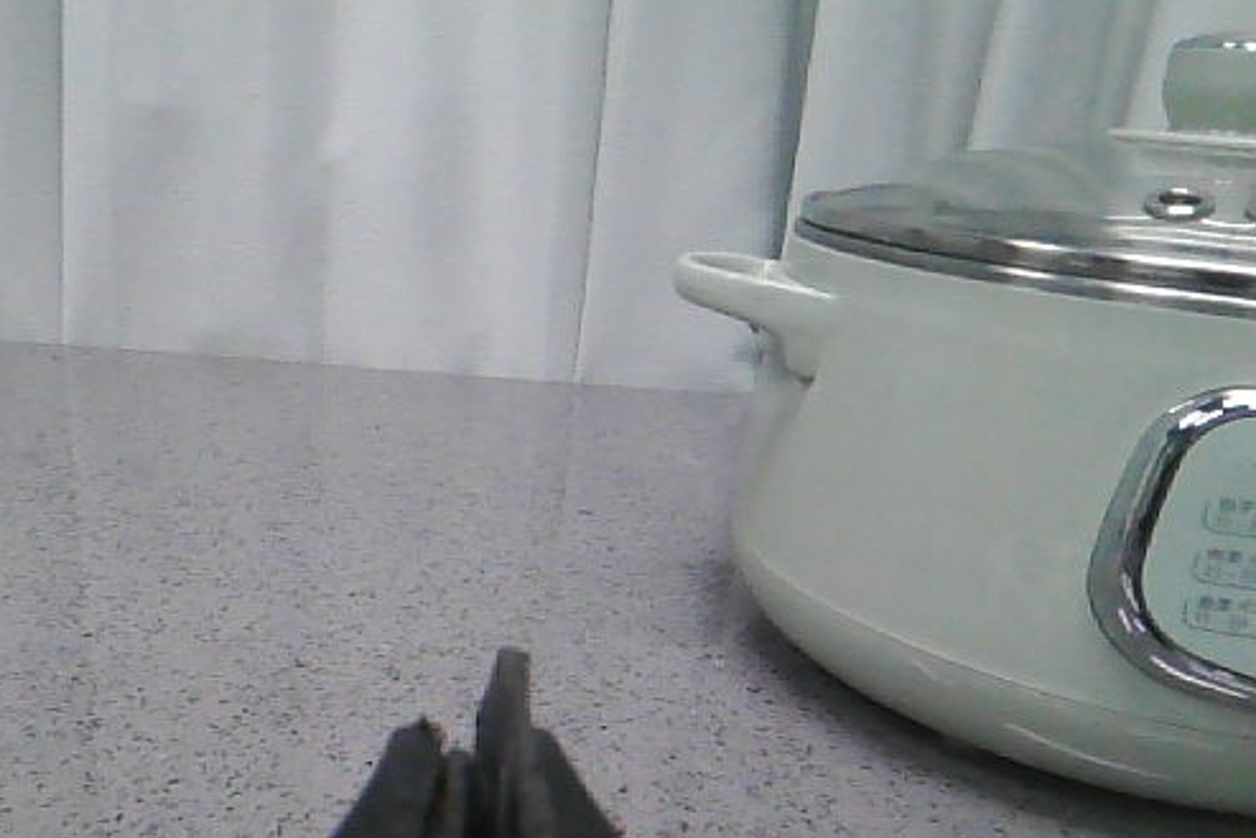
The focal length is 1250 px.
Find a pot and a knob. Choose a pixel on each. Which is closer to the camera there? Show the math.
Pot: pixel (1020, 500), depth ~ 30.5 cm
Knob: pixel (1229, 80), depth ~ 34.7 cm
Comparison: 30.5 < 34.7
Answer: pot
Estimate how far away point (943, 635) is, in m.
0.323
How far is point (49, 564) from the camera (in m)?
0.439
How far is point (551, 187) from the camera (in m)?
0.737
